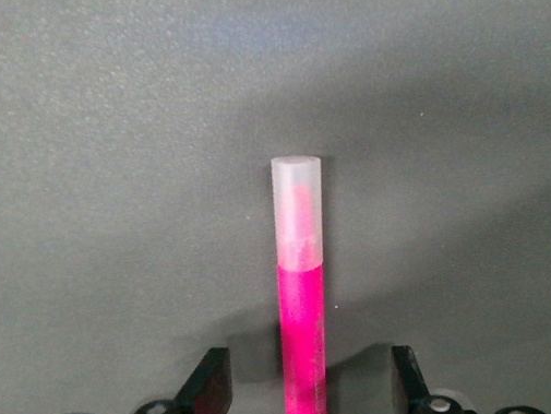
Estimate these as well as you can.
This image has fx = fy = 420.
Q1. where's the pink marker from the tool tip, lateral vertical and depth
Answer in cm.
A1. Left by 0.2 cm / up by 2.7 cm / back by 1.4 cm

